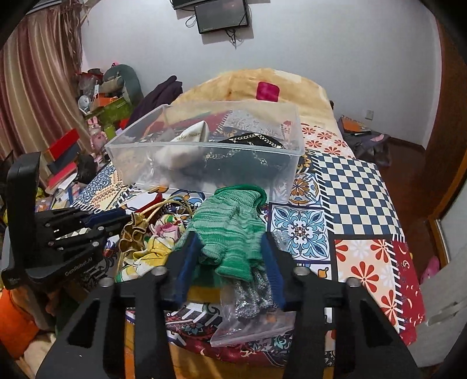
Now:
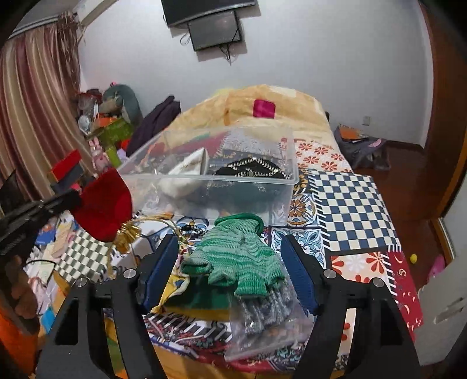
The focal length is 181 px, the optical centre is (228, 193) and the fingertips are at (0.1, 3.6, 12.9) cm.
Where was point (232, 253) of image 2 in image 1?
[220, 227]
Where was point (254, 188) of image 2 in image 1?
[255, 162]
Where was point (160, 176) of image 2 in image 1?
[156, 145]
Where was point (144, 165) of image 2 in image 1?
[141, 138]
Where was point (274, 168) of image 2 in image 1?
[277, 144]
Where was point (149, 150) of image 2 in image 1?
[148, 128]
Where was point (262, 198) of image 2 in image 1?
[263, 173]
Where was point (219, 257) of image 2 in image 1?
[206, 233]
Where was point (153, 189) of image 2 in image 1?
[148, 162]
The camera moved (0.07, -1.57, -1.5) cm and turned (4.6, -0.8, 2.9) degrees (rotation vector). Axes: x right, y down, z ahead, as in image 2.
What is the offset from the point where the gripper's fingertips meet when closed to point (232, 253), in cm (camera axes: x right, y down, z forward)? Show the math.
Same point in image 1: (220, 227)
Lens distortion: too large to triangulate
Depth ≈ 14.0 cm
Right of the camera ≈ 0.4 cm
Down from the camera ≈ 4.8 cm
From the fingertips = (right, down, depth) - fingertips = (0.4, 4.8, 14.0) - (0.1, 3.6, 12.9) = (0.3, 1.2, 1.1) cm
Would closing now pinch that exact spot? maybe
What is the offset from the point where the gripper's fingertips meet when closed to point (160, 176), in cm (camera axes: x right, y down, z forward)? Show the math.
Same point in image 1: (156, 145)
Lens distortion: too large to triangulate
Depth ≈ 20.9 cm
Right of the camera ≈ -8.2 cm
Down from the camera ≈ -2.0 cm
From the fingertips = (right, down, depth) - fingertips = (-8.2, -2.0, 20.9) - (0.1, 3.6, 12.9) = (-8.3, -5.6, 8.0) cm
Would closing now pinch that exact spot? no
